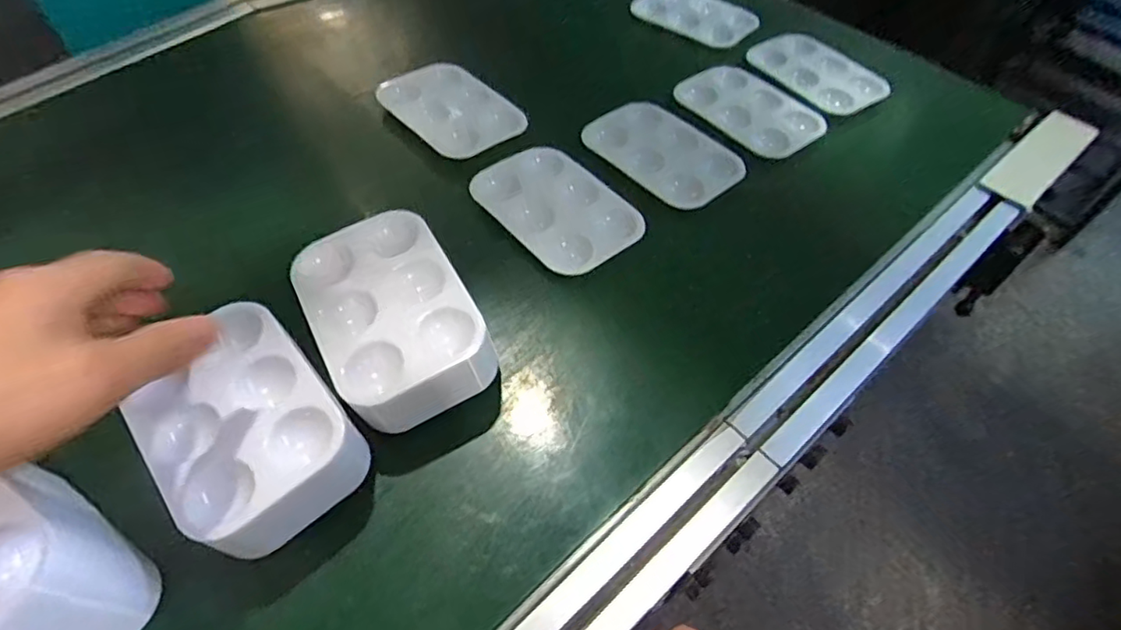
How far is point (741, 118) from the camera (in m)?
0.538
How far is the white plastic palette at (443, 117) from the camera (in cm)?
51.3
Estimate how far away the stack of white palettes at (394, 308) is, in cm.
36.6
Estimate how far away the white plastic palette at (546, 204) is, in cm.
44.4
